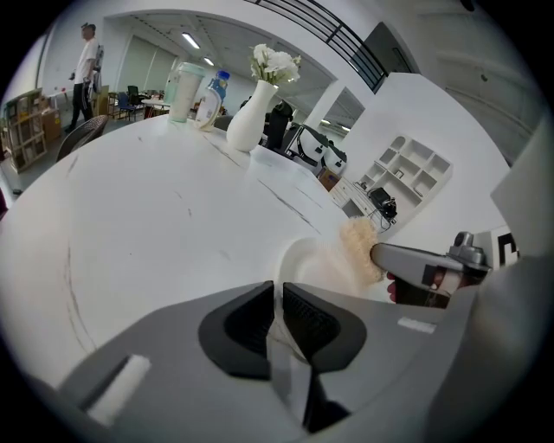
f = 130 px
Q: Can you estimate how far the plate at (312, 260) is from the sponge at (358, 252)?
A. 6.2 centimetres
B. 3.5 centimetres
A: A.
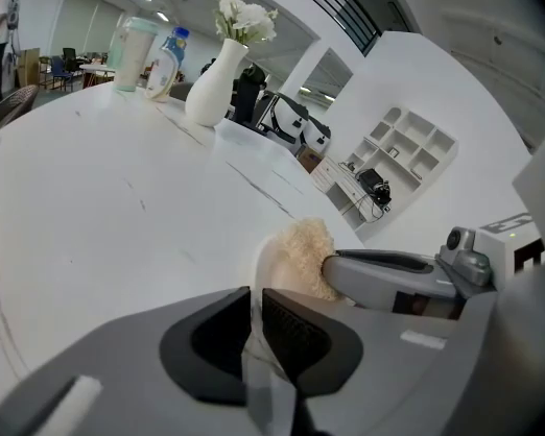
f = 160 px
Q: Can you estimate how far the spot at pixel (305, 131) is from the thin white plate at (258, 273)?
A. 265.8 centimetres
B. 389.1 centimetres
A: A.
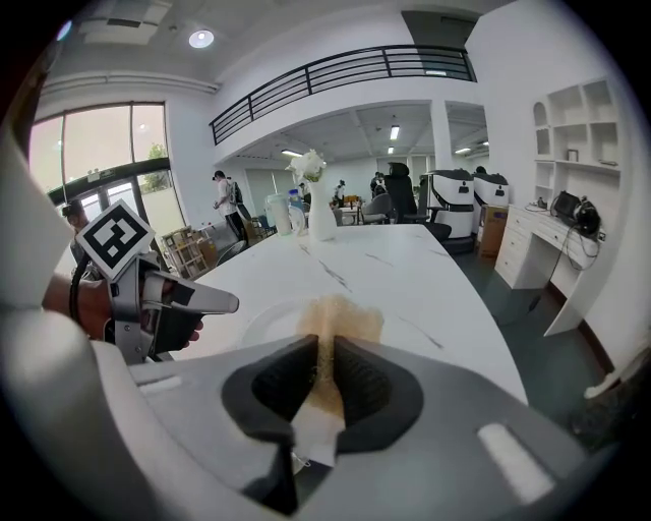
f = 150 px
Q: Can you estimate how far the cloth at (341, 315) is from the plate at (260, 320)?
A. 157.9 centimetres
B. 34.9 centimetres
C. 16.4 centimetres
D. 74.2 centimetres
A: C.
